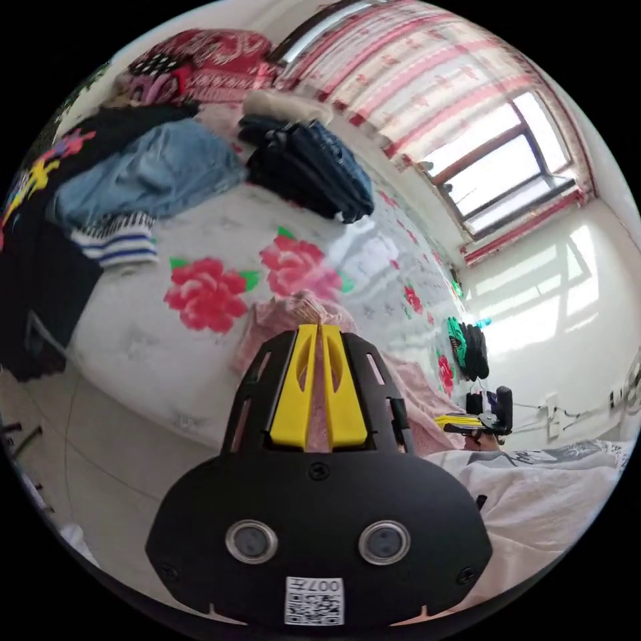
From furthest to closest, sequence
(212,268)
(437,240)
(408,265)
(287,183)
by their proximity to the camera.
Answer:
(437,240) → (408,265) → (287,183) → (212,268)

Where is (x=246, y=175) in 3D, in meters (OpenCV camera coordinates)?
(-0.252, -0.483, 0.456)

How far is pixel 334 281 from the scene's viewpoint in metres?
0.552

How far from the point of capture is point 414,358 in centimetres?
68.9

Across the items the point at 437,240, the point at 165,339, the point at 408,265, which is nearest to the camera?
the point at 165,339

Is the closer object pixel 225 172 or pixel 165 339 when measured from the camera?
pixel 165 339

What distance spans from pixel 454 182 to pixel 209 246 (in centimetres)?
304.0

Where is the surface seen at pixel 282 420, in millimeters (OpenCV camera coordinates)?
(-16, 36, 66)

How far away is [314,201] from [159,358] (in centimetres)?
65.7

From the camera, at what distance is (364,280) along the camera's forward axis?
65.5cm

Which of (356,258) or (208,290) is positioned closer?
(208,290)

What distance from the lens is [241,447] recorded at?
0.181 ft

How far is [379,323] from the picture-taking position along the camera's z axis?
0.616m

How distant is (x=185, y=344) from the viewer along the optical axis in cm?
25.4

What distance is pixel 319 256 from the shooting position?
1.803 ft

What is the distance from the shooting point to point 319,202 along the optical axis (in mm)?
599

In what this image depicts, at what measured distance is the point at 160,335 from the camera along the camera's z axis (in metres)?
0.230

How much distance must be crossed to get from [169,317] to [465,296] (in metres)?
3.052

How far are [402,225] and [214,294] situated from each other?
1610mm

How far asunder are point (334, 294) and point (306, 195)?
1.261 feet

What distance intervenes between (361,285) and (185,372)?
22.16 inches

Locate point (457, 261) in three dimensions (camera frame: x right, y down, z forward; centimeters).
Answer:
(204.1, -98.0, 234.5)

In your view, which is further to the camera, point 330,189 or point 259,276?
point 330,189
